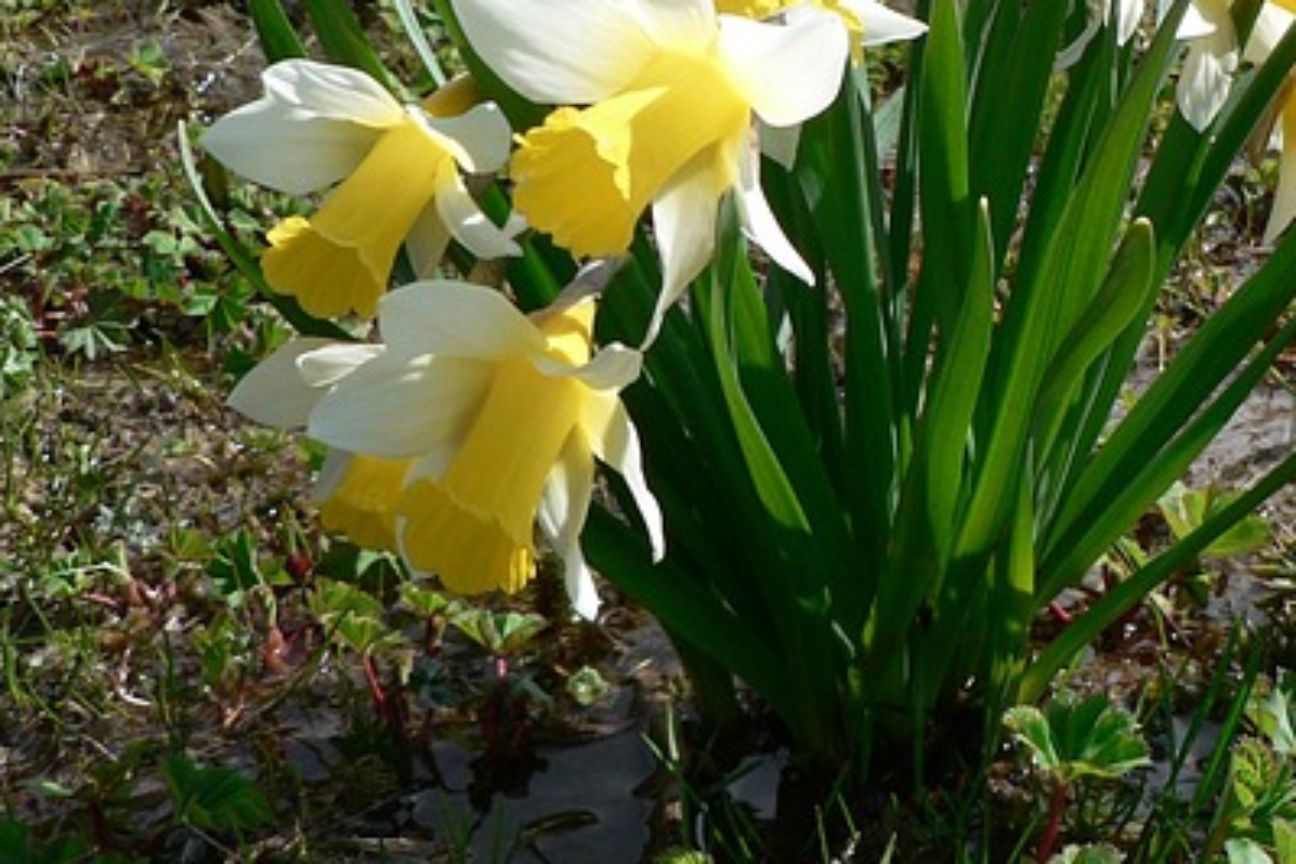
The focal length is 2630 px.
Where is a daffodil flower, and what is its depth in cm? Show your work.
Pixel: (469, 430)
Endpoints: (264, 362), (657, 505)
Size in pixels = √((657 - 264)² + (505 - 362)²) = 418 px
Physical size ≈ 8.9 cm
Distance = focal length × physical size / size in pixels = 2630 × 8.9 / 418 = 56.0 cm
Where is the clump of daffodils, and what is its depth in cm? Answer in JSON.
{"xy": [735, 92], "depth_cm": 55.4}
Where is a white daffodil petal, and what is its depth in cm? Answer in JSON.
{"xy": [547, 30], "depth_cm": 54.5}
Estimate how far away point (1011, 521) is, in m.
0.67
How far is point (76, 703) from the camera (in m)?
0.79
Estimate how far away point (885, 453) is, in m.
0.69
